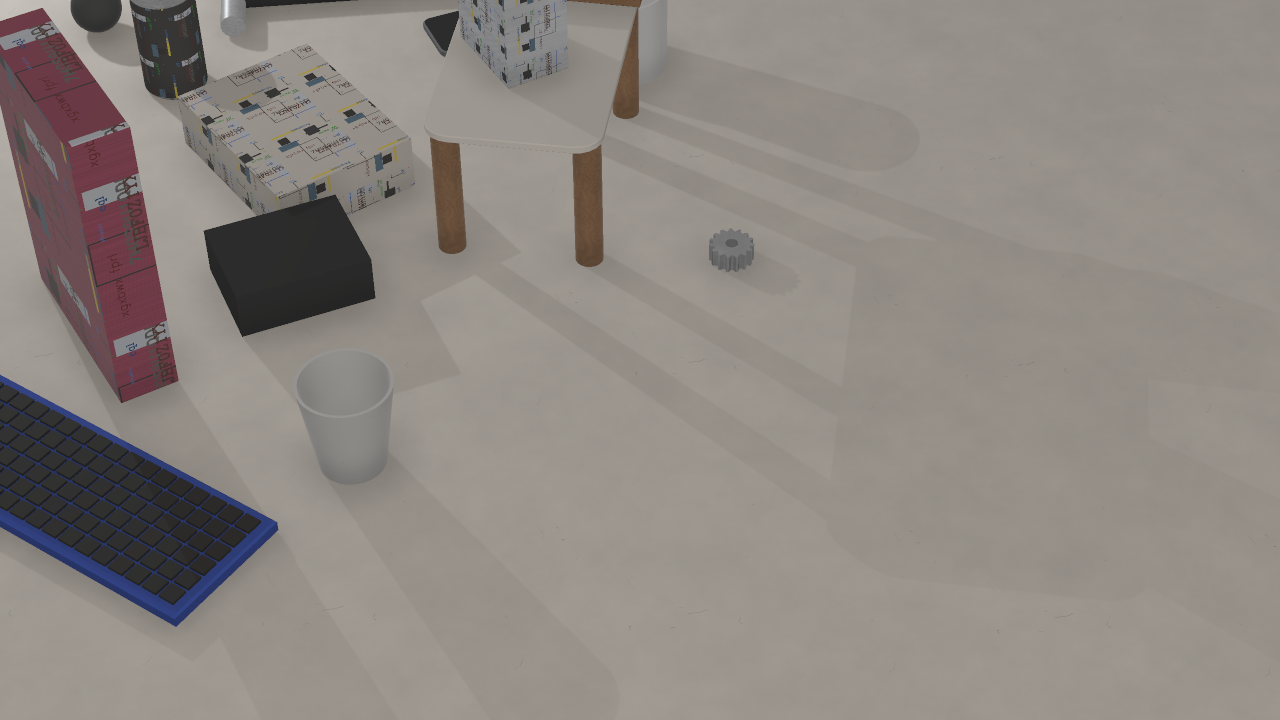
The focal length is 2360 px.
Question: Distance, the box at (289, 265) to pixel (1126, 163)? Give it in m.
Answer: 0.85 meters

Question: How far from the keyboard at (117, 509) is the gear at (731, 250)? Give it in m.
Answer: 0.63 meters

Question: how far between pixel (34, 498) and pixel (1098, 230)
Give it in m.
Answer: 1.04 meters

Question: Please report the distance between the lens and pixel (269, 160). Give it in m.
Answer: 2.30 meters

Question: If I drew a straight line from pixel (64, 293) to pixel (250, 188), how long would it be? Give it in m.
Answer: 0.22 meters

